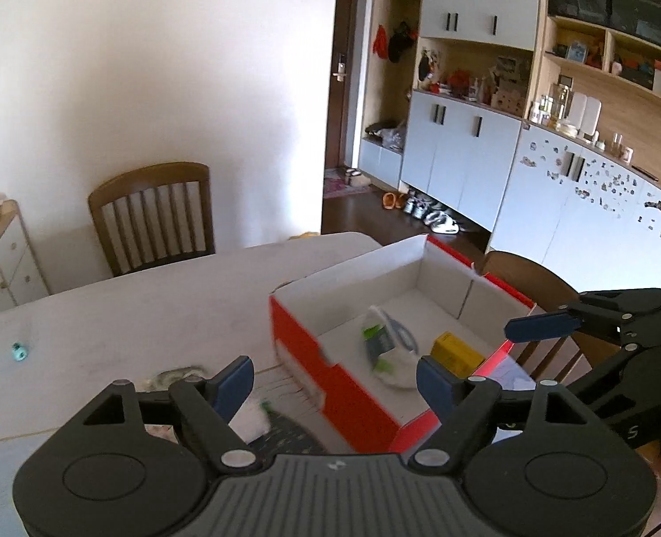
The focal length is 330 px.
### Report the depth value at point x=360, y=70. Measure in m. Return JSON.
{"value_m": 2.62}

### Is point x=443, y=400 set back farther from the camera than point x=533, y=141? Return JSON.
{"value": false}

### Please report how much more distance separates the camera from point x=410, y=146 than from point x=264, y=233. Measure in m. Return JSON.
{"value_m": 1.04}

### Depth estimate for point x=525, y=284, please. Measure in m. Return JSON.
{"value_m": 0.63}

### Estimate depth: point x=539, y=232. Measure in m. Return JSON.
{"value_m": 1.70}

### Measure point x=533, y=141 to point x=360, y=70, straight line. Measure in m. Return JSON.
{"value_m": 1.76}

